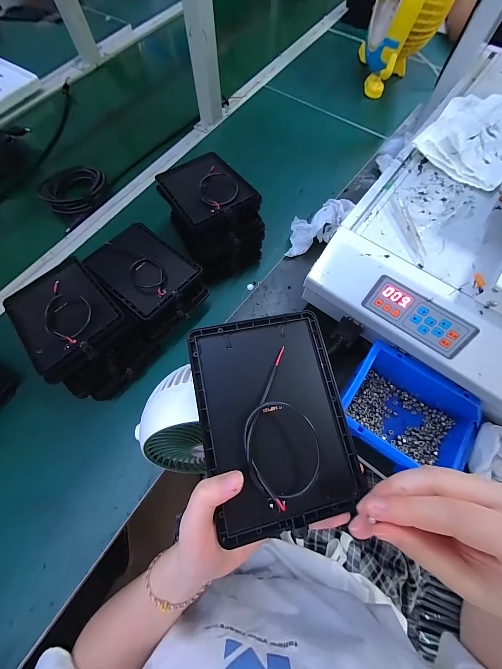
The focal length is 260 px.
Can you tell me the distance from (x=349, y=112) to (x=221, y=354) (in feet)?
2.764

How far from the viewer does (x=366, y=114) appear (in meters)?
0.706

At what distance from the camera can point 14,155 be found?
2.050 feet

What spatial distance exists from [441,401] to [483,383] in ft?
0.311

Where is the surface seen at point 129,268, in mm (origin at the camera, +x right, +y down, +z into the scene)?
(-190, -102, 405)

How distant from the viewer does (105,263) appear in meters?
0.405

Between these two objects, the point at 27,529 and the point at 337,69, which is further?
the point at 337,69

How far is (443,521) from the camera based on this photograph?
0.139m

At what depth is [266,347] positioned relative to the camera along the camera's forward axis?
0.226 metres

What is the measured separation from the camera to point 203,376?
21.1 centimetres

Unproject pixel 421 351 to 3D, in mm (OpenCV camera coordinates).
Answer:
(201, 20, 306)

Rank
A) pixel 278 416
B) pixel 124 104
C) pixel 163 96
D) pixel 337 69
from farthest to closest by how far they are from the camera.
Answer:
1. pixel 163 96
2. pixel 124 104
3. pixel 337 69
4. pixel 278 416

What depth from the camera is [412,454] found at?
355 millimetres

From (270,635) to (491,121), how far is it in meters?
0.675

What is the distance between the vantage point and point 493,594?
0.147 m

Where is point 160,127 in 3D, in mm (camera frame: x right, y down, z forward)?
(-345, -786, 985)

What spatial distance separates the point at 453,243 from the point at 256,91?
709 mm

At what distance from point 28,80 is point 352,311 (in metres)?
1.010

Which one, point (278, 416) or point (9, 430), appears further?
point (9, 430)

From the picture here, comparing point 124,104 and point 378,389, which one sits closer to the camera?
point 378,389

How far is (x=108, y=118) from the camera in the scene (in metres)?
0.818

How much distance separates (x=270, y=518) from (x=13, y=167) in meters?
0.912

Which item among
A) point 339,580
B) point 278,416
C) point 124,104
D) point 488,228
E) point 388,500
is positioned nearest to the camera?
point 388,500
